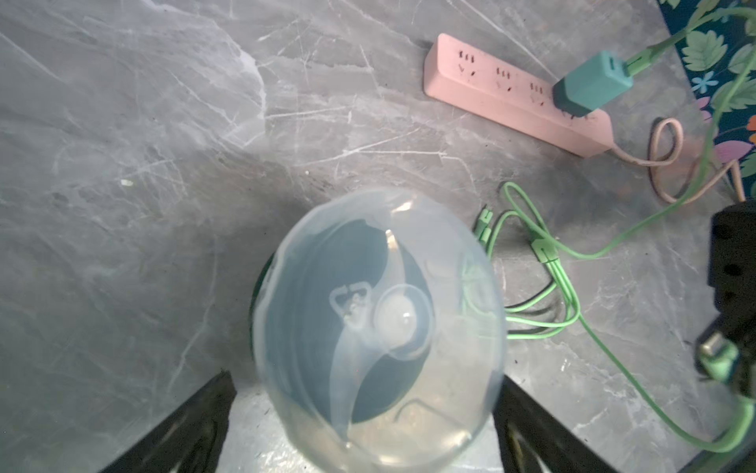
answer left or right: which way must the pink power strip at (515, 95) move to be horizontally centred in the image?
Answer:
left
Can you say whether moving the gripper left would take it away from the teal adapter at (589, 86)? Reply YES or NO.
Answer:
YES
